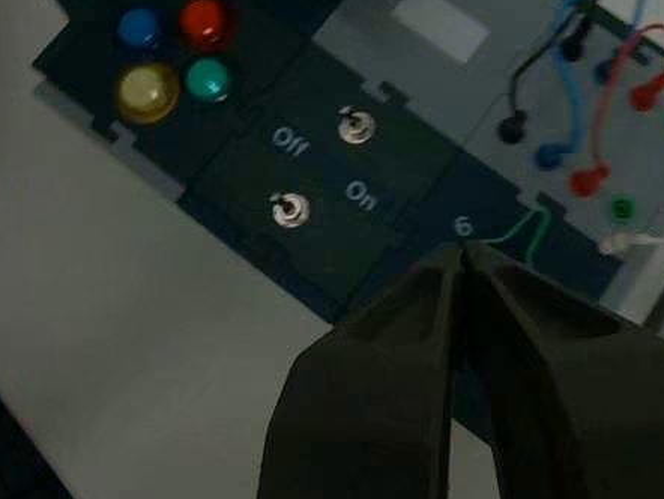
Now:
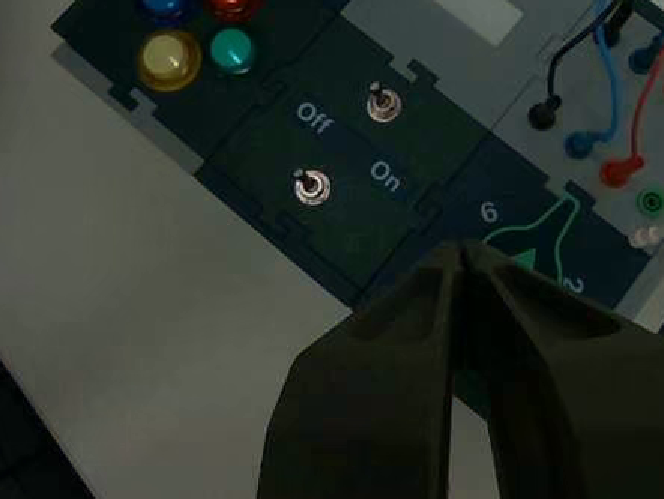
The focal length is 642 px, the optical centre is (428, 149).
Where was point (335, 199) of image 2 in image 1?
[313, 220]
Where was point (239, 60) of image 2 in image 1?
[215, 89]
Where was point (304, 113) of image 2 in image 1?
[280, 138]
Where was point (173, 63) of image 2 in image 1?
[151, 95]
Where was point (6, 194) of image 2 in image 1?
out of view
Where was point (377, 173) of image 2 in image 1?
[353, 193]
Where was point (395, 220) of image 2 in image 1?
[373, 237]
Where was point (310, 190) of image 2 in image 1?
[288, 212]
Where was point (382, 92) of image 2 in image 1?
[355, 114]
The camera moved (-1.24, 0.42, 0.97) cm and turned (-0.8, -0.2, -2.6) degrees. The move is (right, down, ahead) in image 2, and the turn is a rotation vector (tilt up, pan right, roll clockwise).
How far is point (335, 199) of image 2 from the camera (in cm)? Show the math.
Match in image 1: (313, 220)
Lens distortion: small
With the camera's turn undone = (313, 220) rotated by (0.8, 0.2, 2.6) degrees = (313, 206)
Shift in x = 313 − 335 = -22 px
Pixels from centre = 313 − 428 = -115 px
Depth = (focal length × move right − pixels from centre × move ahead) ÷ shift = (642 × (-1.24) − (-115) × 0.97) ÷ (-22) = (-796.08 − (-111.55)) ÷ (-22) = -684.53 ÷ (-22) = 31.1 cm
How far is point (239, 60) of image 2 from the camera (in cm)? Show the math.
Match in image 1: (215, 89)
Lens distortion: small
With the camera's turn undone = (215, 89) rotated by (0.8, 0.2, 2.6) degrees = (220, 70)
Shift in x = 220 − 239 = -19 px
Pixels from centre = 220 − 428 = -208 px
Depth = (focal length × move right − pixels from centre × move ahead) ÷ shift = (642 × (-1.24) − (-208) × 0.97) ÷ (-19) = (-796.08 − (-201.76)) ÷ (-19) = -594.32 ÷ (-19) = 31.3 cm
